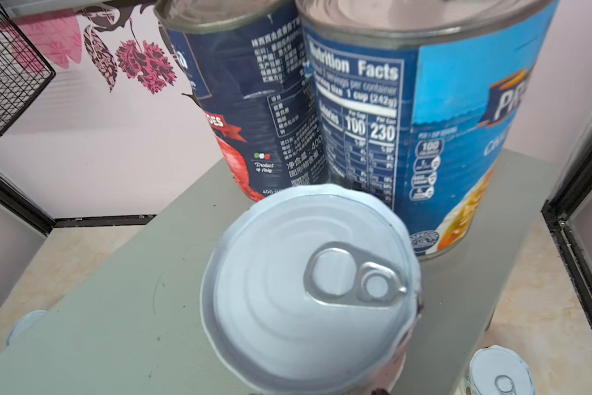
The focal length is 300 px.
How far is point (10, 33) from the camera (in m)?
0.418
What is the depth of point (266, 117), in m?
0.151
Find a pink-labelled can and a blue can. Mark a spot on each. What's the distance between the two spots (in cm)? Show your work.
Pink-labelled can: pixel (313, 278), depth ≈ 9.8 cm
Blue can: pixel (423, 58), depth ≈ 8.2 cm
Gap in the image plane ≈ 6.6 cm
Depth gap = 9.8 − 8.2 = 1.6 cm
Straight-line distance = √(gap in the image plane² + depth gap²) = √(6.6² + 1.6²) = 6.8 cm
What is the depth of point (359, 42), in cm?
8.7
